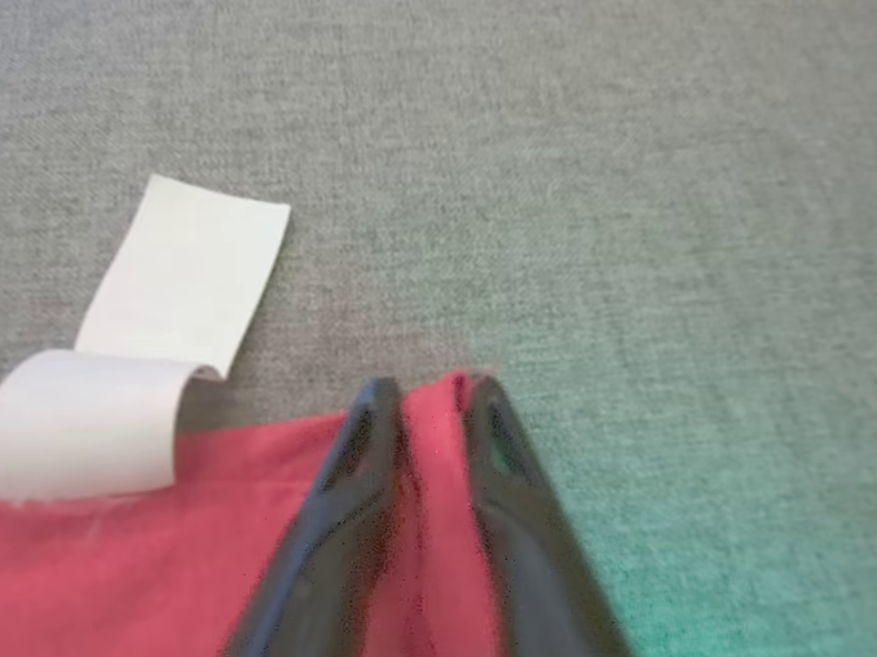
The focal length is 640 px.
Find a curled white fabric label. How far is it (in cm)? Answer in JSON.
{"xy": [73, 440], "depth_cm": 8.3}
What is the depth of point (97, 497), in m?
0.088
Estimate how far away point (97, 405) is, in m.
0.085
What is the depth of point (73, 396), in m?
0.085
